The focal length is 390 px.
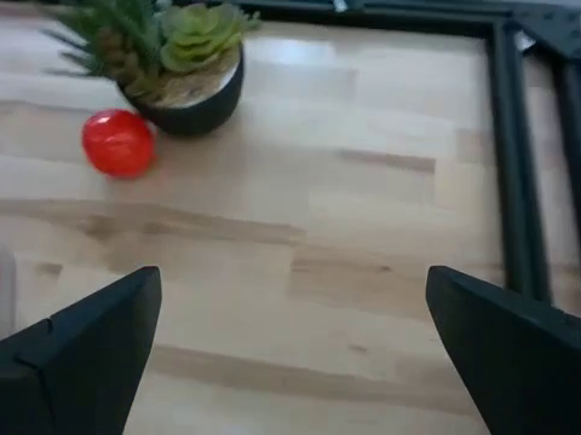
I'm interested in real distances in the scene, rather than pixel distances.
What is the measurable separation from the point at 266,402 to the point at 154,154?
8.45 inches

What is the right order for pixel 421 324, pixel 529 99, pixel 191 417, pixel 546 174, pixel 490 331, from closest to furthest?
1. pixel 490 331
2. pixel 191 417
3. pixel 421 324
4. pixel 546 174
5. pixel 529 99

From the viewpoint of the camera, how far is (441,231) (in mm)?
303

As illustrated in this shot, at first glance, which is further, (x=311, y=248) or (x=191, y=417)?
(x=311, y=248)

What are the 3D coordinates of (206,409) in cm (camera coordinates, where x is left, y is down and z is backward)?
(5.5, 12.5, -25.3)

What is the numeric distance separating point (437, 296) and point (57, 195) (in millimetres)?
315

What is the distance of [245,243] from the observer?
299 millimetres

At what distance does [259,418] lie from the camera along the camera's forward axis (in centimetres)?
25.1

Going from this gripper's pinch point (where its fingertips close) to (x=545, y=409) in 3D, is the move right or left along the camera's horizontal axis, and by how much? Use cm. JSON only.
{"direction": "right", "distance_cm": 4.1}

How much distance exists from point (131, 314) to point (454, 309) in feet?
0.247

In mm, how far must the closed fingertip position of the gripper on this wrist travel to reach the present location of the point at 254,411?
181

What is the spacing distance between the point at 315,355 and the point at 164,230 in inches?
5.79

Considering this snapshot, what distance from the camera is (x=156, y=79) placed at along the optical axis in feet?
0.913

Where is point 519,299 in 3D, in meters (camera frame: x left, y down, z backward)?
(-0.049, 0.017, -0.086)

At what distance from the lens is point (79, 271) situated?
28.9cm

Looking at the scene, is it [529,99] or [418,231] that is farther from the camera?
[529,99]

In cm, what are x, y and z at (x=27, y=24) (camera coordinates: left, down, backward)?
(27.6, -20.3, -39.3)

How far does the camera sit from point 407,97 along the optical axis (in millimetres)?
354

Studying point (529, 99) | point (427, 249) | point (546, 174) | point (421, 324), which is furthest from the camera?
point (529, 99)

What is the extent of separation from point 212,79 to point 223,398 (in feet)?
0.733

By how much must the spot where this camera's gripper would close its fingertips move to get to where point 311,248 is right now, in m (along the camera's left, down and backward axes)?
(-0.011, 0.005, -0.188)

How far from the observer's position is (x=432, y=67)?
0.367 m

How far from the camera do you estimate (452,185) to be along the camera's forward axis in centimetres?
31.9

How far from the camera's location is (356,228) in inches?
11.98

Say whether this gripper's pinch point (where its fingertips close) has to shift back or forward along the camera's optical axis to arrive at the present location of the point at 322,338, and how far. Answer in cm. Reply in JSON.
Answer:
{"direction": "forward", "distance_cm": 16.2}

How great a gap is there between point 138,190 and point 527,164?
30.3 centimetres

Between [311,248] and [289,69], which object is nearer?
[311,248]
